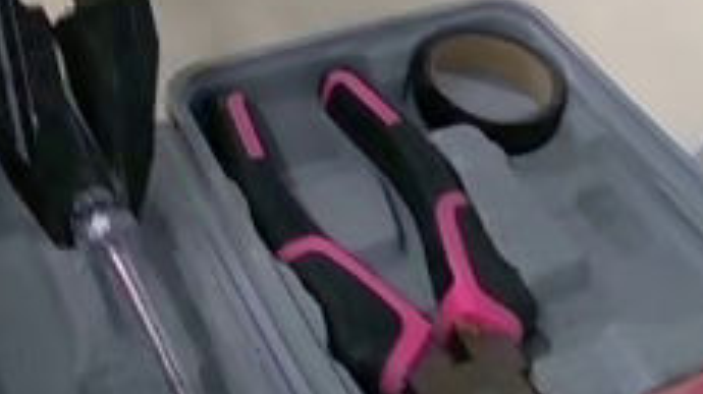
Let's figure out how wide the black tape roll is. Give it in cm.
Approximately 4.2 centimetres
